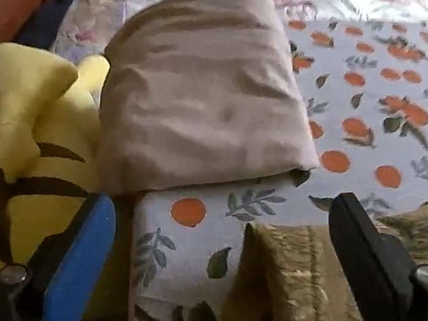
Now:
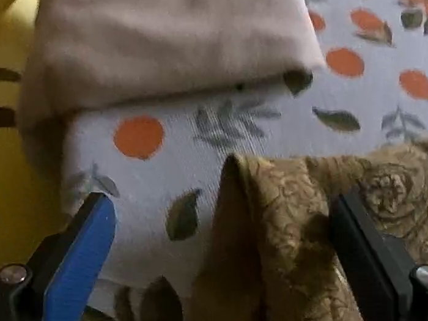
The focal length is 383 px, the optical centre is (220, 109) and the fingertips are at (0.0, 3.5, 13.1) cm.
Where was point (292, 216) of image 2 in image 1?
[286, 257]
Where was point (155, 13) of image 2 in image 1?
[199, 124]
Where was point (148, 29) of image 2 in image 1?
[195, 137]
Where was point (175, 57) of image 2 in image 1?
[214, 158]
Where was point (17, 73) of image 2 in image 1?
[74, 152]
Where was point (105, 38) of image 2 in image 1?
[164, 142]
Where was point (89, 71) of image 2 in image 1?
[154, 165]
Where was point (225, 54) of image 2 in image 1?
[249, 157]
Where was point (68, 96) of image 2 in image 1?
[139, 181]
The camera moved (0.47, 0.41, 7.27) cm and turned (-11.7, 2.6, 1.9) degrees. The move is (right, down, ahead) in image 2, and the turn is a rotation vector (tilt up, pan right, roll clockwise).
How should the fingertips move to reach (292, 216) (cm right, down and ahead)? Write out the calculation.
Match in image 1: (286, 257)
Lens distortion: too large to triangulate
Depth by eye ~ 10.5 cm
Right of the camera = (x - centre x) * depth / focal length = (292 - 220) * 10.5 / 383 = 2.0 cm
Down from the camera = (y - centre y) * depth / focal length = (216 - 109) * 10.5 / 383 = 2.9 cm
From the fingertips = (right, down, depth) - fingertips = (2.0, 2.9, 10.5) - (0.0, 3.5, 13.1) = (2.0, -0.6, -2.6) cm
If I closed now, would that point be between the fingertips? maybe
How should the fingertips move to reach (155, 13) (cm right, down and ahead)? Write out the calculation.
Match in image 1: (199, 124)
Lens distortion: too large to triangulate
Depth by eye ~ 16.2 cm
Right of the camera ~ -2.9 cm
Down from the camera ~ -4.2 cm
From the fingertips = (right, down, depth) - fingertips = (-2.9, -4.2, 16.2) - (0.0, 3.5, 13.1) = (-2.9, -7.7, 3.1) cm
If I closed now, would that point be between the fingertips? no
